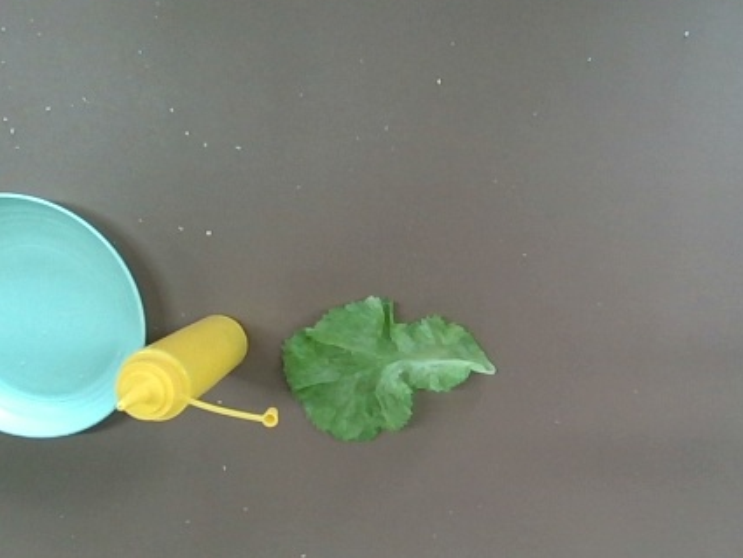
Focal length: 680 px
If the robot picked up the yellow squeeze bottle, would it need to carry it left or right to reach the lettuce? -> Right
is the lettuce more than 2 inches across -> Yes
